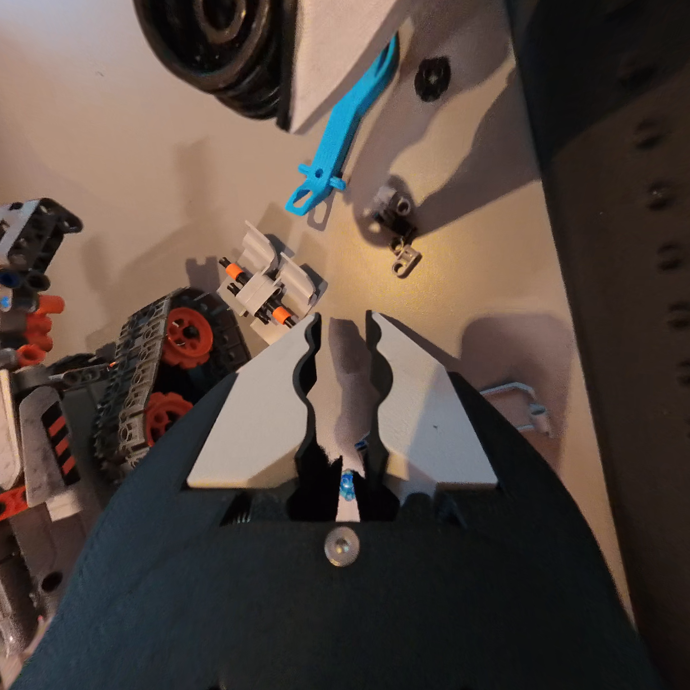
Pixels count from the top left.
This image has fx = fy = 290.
the black perforated mat seen at (616,336) camera distance: 11 centimetres
relative depth the tracked robot model seen at (149,373) wrt the spot at pixel (288,540): 8 centimetres
depth to the grey panel seen at (538,410): 12 centimetres
distance camera to the black bush seen at (431,78): 13 centimetres
z offset the spot at pixel (636,88) from the wheel seen at (224,49): 4 centimetres
farther from camera (the spot at pixel (643,97) vs the spot at pixel (350,460)): the spot at pixel (350,460)
measured depth of the spot at pixel (285,371): 9 centimetres
